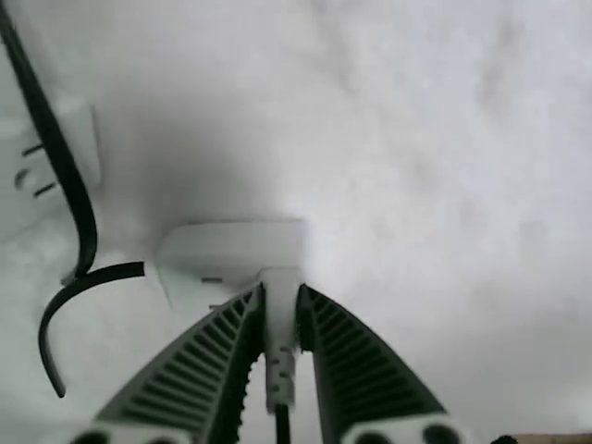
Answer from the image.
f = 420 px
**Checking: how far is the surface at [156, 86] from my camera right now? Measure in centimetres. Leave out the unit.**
11.3

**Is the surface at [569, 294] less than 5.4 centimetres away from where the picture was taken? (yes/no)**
no

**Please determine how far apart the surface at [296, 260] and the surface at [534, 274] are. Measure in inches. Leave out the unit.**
2.9

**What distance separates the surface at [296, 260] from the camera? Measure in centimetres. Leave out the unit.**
13.8

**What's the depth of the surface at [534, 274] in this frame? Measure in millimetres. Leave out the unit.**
131

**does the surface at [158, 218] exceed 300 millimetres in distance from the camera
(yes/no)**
no

